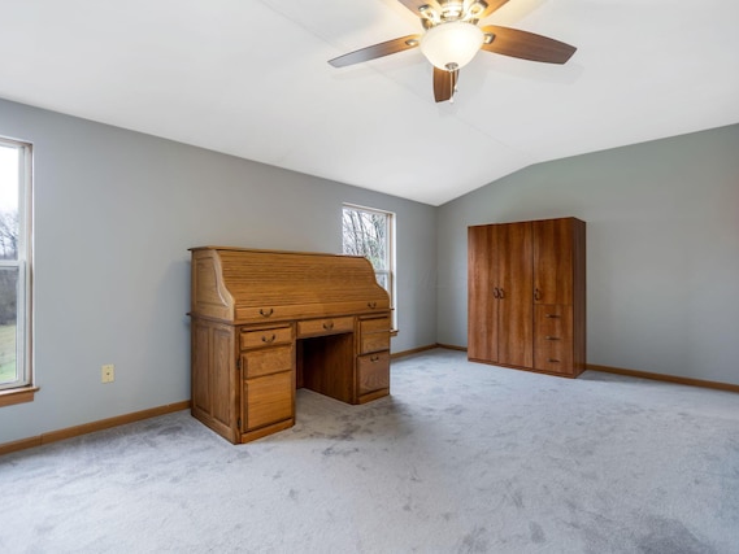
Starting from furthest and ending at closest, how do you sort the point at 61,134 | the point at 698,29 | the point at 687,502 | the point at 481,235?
the point at 481,235
the point at 61,134
the point at 698,29
the point at 687,502

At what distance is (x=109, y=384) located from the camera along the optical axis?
282 centimetres

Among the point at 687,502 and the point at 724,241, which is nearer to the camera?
the point at 687,502

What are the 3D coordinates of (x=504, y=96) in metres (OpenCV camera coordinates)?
(1.06, -1.40, 2.94)

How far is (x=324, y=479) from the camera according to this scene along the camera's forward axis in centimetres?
206

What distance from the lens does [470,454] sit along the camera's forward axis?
2305mm

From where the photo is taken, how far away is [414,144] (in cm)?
367

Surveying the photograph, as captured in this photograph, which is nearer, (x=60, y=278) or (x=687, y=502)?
(x=687, y=502)

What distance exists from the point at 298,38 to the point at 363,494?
8.16ft

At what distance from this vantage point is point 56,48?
209 centimetres

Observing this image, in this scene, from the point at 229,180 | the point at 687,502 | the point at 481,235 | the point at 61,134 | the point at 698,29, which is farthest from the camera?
the point at 481,235

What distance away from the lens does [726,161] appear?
11.2 ft

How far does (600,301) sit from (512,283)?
0.98 metres

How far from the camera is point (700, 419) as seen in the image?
9.04 ft

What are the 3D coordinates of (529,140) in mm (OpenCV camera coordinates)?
(1648, -1401, 3867)

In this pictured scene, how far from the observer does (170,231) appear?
309cm

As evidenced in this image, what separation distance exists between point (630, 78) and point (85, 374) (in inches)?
171

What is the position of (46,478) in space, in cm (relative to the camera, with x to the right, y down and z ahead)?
(-173, 108, 214)

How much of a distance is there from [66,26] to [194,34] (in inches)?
22.8

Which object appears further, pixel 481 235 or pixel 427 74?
pixel 481 235

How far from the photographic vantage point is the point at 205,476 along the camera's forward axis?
6.99 feet

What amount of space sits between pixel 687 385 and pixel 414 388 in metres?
2.66

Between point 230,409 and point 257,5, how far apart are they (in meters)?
2.33
